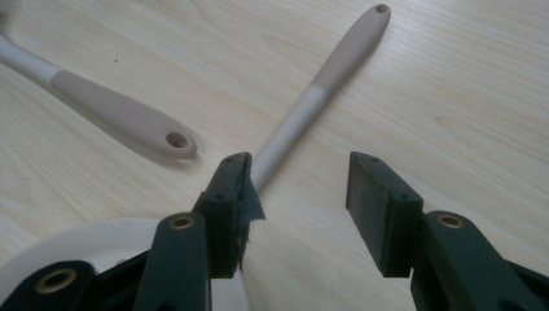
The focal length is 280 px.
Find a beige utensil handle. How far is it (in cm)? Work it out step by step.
Location: (132, 118)
Opposite edges: (116, 129), (131, 99)
Size in pixels = √((131 − 116)² + (129 − 99)²) = 34 px
Physical size ≈ 2.1 cm
Depth = focal length × physical size / size in pixels = 280 × 2.1 / 34 = 17.3 cm
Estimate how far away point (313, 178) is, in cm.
17.2
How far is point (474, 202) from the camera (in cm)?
16.7
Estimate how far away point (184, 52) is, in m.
0.221
